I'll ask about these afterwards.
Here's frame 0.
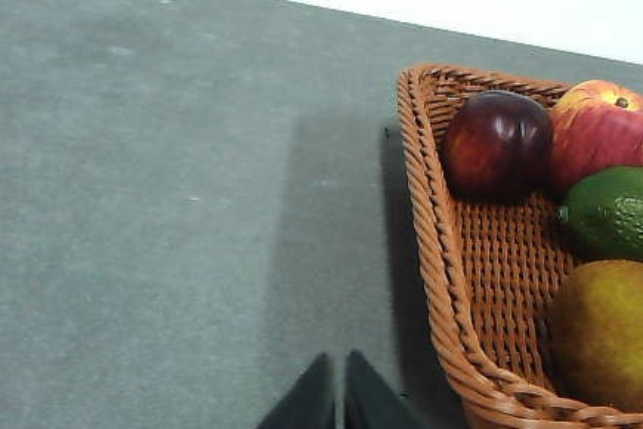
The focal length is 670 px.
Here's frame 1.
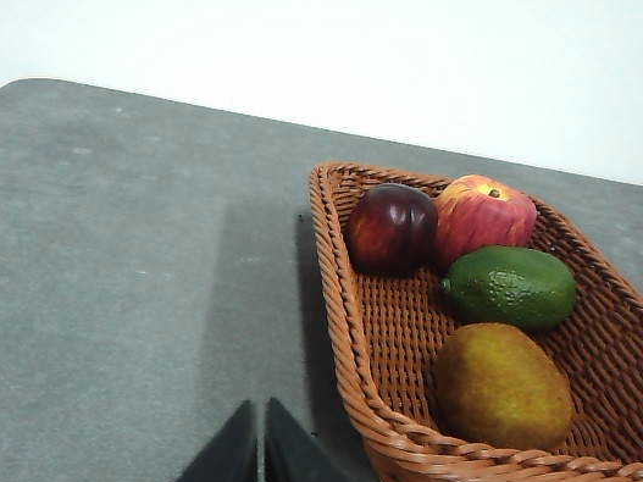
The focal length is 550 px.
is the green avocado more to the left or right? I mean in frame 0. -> right
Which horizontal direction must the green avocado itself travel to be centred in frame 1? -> left
